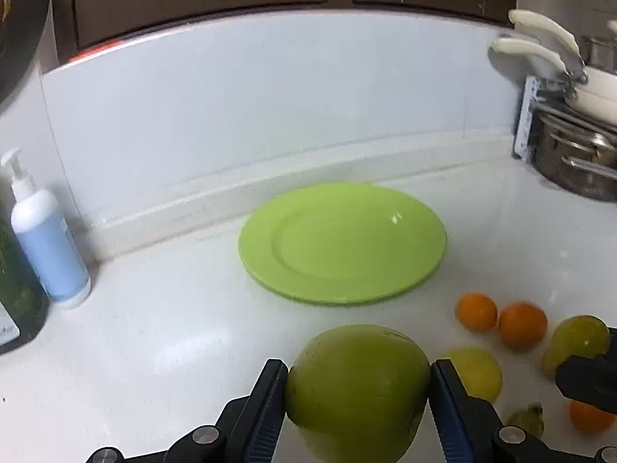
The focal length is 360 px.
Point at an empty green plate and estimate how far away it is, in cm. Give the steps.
Location: (342, 243)
Edge pixels: (237, 243), (447, 243)
Size in the image = 447 − 237 = 210 px
Actual size ≈ 22.1 cm
Distance from the camera = focal length × actual size / size in the image = 360 × 22.1 / 210 = 37.9 cm
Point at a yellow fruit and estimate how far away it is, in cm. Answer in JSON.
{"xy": [473, 374], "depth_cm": 21.1}
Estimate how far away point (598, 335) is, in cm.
12.9
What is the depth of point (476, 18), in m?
0.50
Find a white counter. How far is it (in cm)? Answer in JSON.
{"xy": [159, 347], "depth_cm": 27.8}
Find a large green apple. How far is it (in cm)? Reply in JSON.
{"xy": [357, 405], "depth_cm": 9.3}
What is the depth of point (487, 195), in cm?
49.9
